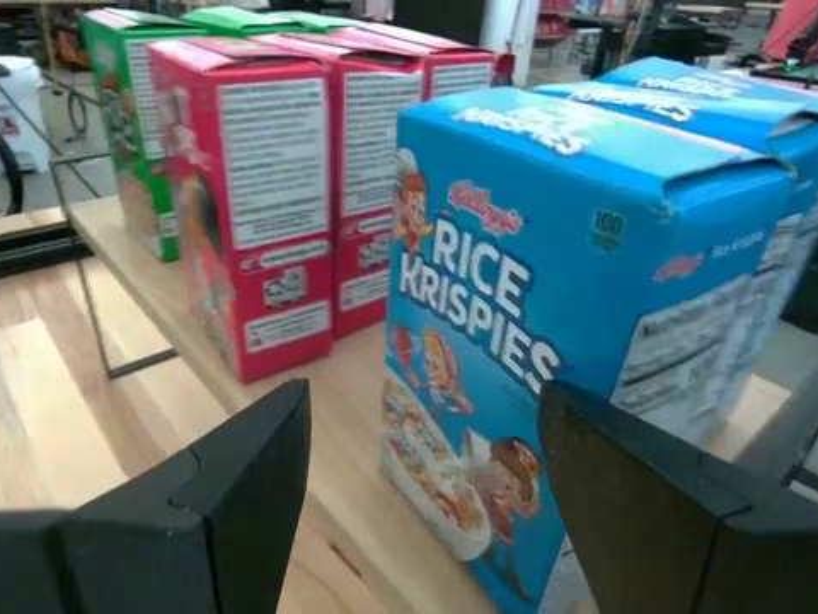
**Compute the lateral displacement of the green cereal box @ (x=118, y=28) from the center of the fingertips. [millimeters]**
My estimate is 137 mm left.

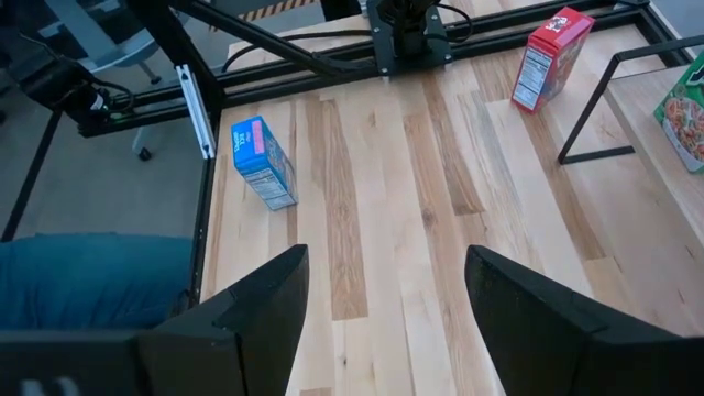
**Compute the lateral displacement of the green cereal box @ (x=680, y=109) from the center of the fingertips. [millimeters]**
My estimate is 269 mm right.

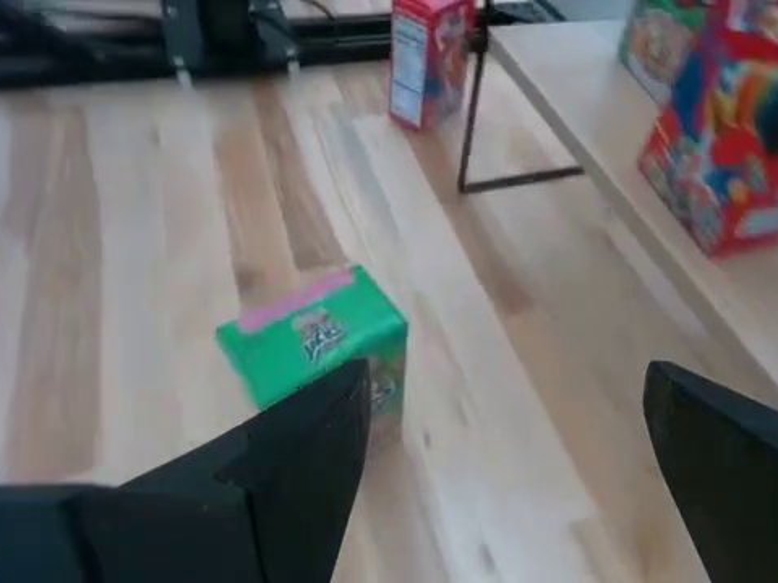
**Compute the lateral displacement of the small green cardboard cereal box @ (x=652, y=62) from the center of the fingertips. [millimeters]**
My estimate is 107 mm right.

